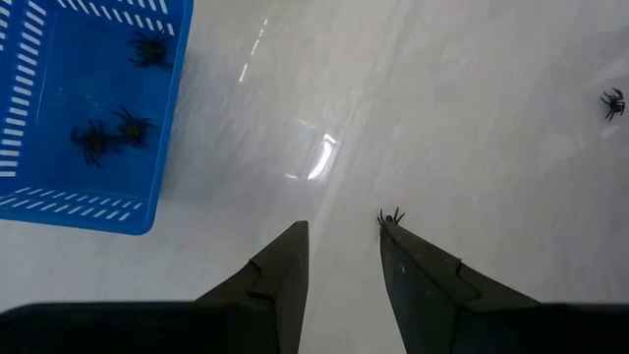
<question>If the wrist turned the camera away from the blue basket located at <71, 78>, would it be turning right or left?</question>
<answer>right</answer>
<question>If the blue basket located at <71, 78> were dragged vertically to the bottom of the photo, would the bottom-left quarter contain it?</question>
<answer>yes</answer>
